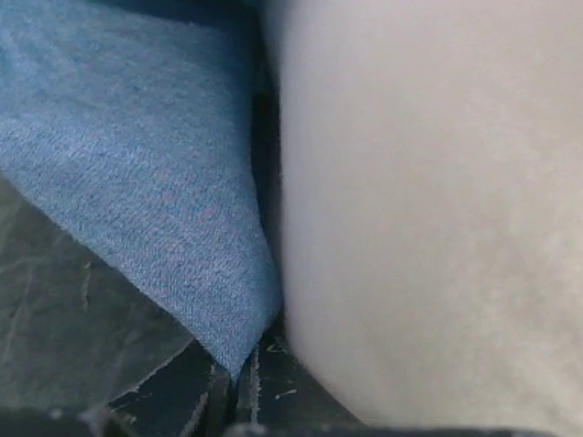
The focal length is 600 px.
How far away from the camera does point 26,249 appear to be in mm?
285

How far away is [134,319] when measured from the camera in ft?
1.124

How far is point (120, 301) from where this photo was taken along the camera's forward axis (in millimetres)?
334

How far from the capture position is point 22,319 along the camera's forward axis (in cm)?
28.6

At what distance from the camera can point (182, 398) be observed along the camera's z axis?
0.273 feet

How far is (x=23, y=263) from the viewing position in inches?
11.20

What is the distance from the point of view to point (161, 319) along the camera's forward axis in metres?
0.358

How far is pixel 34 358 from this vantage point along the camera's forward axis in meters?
0.293

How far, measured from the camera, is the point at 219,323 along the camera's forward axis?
0.379ft
